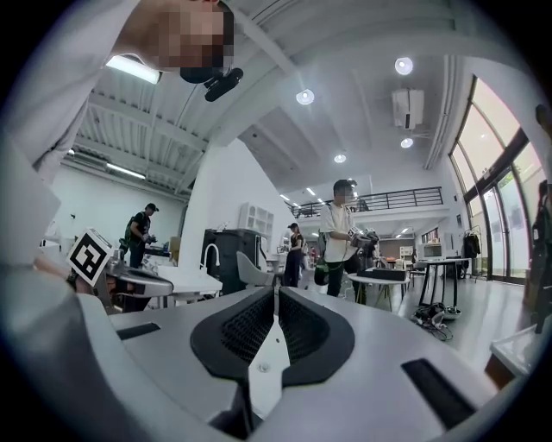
Depth estimate for the spot at (294, 150), please.
Answer: Roughly 5.81m.
More than 2m between the camera and the spot at (256, 135)?
Answer: Yes.
Which is closest to the camera between the spot at (228, 219) and the spot at (338, 141)?
Answer: The spot at (228, 219).
How far is the spot at (256, 135) away from the spot at (285, 190)?
Answer: Roughly 3.49m.
Is the spot at (190, 175) farther from the camera than the spot at (285, 190), or is it the other way around?
Answer: The spot at (285, 190).
